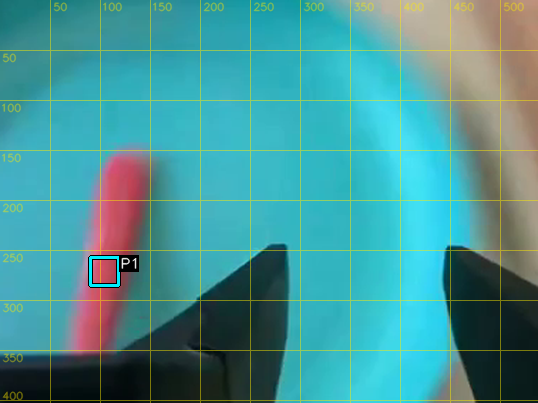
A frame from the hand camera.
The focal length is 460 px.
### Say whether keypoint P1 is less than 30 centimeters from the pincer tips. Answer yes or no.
yes

